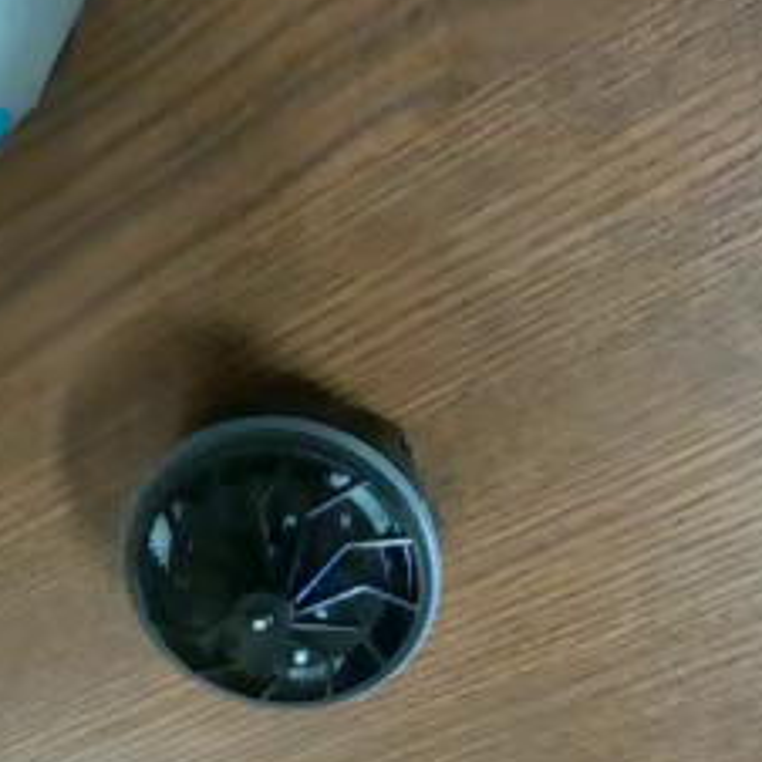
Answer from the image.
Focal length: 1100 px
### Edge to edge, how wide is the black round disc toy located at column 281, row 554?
2.0in.

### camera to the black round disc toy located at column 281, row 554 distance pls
6.8in.

